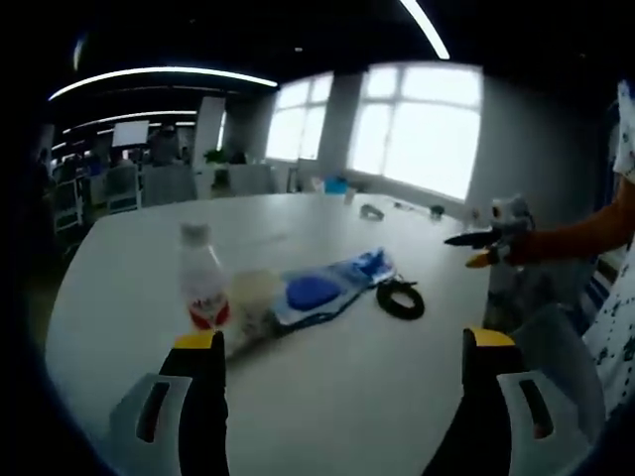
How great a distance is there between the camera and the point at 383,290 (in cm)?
43.0

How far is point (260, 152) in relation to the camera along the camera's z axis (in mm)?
4206

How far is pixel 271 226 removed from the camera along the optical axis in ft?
2.288

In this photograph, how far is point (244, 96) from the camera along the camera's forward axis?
4074 millimetres

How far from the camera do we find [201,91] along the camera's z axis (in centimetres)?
331.8

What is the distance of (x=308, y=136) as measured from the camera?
3.316 metres

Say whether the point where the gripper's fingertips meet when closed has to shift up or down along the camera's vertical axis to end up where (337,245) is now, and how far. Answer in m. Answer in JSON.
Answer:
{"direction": "up", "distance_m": 0.046}

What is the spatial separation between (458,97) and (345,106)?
169.4 cm

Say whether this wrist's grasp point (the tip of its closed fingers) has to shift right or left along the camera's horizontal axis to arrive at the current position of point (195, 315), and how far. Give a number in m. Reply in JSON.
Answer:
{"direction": "left", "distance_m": 0.145}

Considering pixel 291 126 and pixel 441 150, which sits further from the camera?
pixel 291 126

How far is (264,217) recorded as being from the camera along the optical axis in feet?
2.523

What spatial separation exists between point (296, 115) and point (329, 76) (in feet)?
3.321

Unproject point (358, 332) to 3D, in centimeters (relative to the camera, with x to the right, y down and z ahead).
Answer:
(3.4, 14.2, 31.6)

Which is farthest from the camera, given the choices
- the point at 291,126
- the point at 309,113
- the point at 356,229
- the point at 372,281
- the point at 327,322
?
the point at 291,126

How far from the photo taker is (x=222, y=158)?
9.865 ft

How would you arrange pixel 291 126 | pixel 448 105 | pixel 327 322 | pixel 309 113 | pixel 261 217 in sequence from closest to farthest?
pixel 327 322 < pixel 261 217 < pixel 448 105 < pixel 309 113 < pixel 291 126

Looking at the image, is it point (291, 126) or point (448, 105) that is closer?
point (448, 105)

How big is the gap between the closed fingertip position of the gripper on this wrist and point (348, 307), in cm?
26.0

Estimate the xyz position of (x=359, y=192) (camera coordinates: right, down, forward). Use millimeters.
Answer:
(309, -709, 2860)

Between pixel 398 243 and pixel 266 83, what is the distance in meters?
4.701

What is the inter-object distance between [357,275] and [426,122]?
2445 millimetres

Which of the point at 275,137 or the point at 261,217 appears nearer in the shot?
the point at 261,217

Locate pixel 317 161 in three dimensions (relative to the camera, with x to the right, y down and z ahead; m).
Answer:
(-0.319, -1.356, 3.254)

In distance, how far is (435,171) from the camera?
7.049 ft

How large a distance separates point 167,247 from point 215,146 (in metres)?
5.322

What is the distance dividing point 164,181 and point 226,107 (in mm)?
5033

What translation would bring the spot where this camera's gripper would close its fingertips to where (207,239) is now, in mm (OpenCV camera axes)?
(-123, -55, 53)
